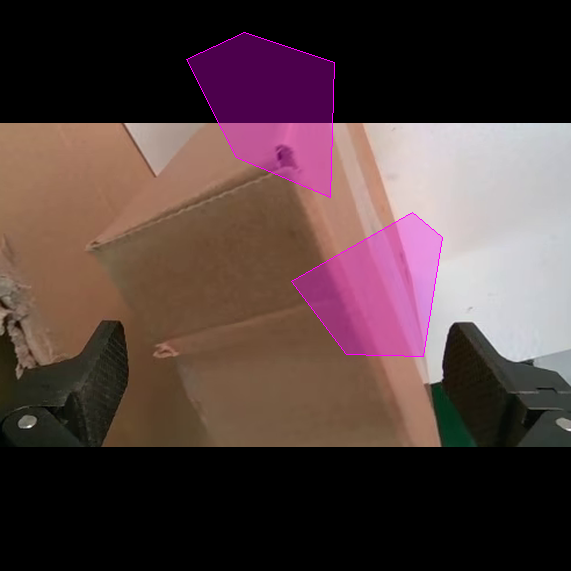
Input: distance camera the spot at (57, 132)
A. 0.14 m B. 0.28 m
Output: B
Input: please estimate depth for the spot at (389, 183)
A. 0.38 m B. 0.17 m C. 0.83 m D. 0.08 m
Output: A
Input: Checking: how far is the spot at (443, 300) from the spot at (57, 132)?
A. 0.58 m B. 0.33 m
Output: B
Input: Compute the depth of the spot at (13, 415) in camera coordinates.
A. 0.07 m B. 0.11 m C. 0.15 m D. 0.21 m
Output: B
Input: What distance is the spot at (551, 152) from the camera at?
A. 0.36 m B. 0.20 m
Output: A
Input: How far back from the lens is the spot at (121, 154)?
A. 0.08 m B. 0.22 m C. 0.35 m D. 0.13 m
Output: C
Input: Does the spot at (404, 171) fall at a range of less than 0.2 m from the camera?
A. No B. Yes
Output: A
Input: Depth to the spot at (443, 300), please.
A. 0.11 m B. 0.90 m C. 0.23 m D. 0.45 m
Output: D
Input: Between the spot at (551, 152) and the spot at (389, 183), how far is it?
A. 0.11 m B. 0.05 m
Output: A
